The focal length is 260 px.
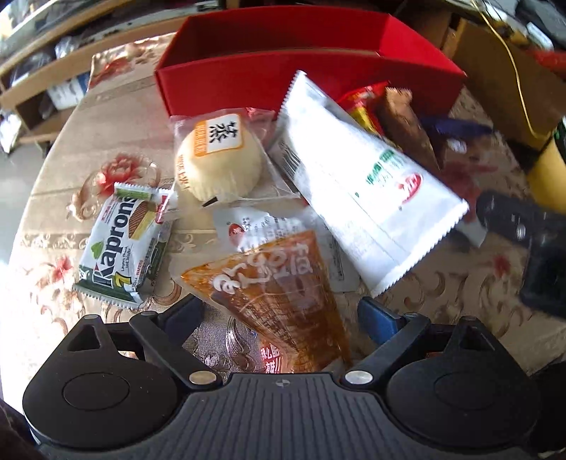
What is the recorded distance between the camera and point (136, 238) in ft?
0.50

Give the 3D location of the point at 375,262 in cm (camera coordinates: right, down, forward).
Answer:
(4.9, 1.3, 13.4)

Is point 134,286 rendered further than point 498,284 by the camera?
No

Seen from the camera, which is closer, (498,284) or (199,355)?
(199,355)

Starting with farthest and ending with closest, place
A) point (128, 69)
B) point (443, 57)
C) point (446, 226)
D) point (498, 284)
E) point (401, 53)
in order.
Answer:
point (128, 69) → point (401, 53) → point (443, 57) → point (498, 284) → point (446, 226)

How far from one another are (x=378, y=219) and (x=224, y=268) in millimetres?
79

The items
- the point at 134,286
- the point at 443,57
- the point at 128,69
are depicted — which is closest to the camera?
the point at 134,286

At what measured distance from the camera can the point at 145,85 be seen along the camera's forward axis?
0.857 feet

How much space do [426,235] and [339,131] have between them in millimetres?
71

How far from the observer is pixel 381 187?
0.398 ft

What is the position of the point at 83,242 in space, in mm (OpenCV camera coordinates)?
(-158, 3, 166)

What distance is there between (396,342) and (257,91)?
0.653 feet

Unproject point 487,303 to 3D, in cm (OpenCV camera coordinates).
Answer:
(16.1, 5.1, 15.7)

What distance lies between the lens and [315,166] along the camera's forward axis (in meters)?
0.15

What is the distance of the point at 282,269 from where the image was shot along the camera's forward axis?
133 mm

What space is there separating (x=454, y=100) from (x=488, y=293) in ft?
0.63

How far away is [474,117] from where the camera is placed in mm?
247

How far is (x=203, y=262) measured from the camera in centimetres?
16.6

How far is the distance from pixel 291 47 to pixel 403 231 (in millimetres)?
319

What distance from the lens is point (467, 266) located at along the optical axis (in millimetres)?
170

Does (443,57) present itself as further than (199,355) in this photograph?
Yes

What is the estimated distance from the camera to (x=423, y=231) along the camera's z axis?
0.11 metres

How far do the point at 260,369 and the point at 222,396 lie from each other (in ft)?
0.31
